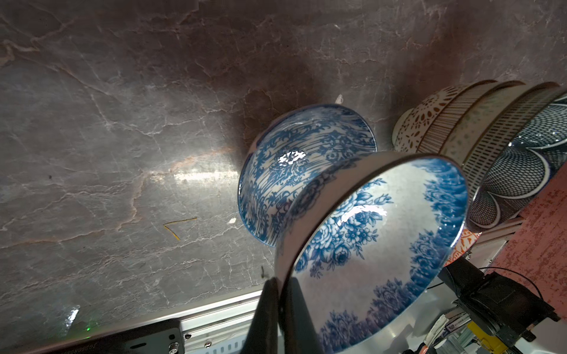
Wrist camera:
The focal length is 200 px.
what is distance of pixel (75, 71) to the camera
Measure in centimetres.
12.3 cm
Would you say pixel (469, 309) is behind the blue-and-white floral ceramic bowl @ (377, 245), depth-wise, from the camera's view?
yes
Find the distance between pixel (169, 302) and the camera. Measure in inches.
9.1 in
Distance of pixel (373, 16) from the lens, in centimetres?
16.9 cm
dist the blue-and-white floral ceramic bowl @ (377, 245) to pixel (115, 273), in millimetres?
239 mm
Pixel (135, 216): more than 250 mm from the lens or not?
no
